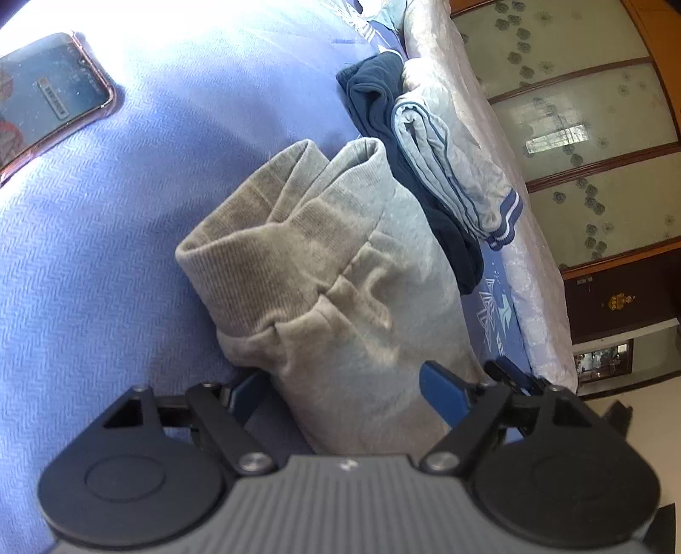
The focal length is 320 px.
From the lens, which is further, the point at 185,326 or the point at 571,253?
the point at 571,253

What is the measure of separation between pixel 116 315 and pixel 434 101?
0.35 metres

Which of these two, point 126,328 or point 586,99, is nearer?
point 126,328

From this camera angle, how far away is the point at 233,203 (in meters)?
0.14

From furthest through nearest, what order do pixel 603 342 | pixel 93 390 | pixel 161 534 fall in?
1. pixel 603 342
2. pixel 93 390
3. pixel 161 534

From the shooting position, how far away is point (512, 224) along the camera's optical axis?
1.341ft

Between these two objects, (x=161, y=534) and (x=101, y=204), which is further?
(x=101, y=204)

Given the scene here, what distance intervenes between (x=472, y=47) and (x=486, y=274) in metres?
1.85

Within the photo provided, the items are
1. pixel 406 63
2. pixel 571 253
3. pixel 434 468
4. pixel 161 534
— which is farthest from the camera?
pixel 571 253

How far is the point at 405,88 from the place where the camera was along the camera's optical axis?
1.098 feet

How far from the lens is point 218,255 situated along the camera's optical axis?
117mm

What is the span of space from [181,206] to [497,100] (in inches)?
87.17

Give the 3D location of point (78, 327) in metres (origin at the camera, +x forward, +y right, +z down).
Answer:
(0.089, -0.103, 0.013)

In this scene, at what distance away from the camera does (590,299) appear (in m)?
2.14

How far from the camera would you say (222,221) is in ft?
0.46

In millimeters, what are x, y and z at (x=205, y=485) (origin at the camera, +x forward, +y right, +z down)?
(50, -28, 37)

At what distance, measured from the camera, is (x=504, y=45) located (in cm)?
138.8

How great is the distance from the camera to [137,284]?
0.375 feet

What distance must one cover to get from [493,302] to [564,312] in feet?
3.33

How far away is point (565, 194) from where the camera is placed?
1757 millimetres

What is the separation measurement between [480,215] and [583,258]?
2.21 metres

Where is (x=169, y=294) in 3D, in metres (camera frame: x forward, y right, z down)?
(0.126, -0.080, 0.000)

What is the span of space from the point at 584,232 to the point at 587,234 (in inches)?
1.07
